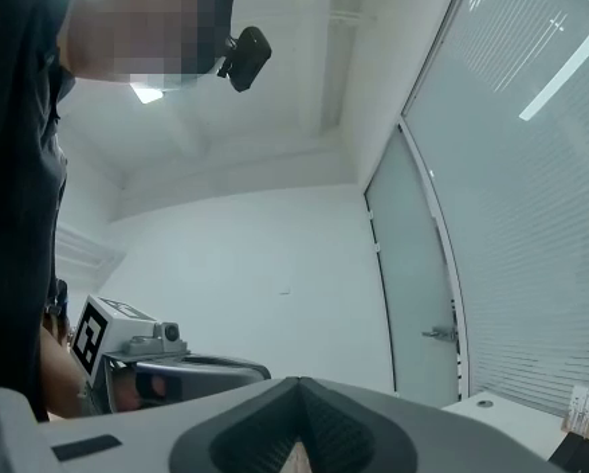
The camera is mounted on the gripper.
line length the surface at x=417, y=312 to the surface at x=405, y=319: 0.6ft
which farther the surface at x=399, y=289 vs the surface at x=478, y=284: the surface at x=399, y=289
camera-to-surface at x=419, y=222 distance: 3.6ft
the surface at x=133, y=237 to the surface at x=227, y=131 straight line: 5.9ft
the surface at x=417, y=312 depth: 3.6ft
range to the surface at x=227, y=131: 8.1ft
